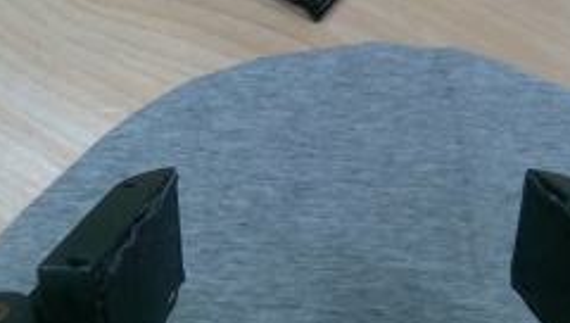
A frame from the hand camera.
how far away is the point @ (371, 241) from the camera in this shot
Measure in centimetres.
14
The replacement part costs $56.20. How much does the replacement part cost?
The replacement part costs $56.20.
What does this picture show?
A piece of grey heathered fabric with a curved edge lies on a light wood-grain surface, with black gripper jaws at either side.
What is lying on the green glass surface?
The surface is light wood-grain, not green glass; grey fabric lies on it.
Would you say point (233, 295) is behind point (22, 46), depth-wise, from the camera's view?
No
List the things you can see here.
Grey fabric, wood-grain surface, black gripper jaws, dark object at top
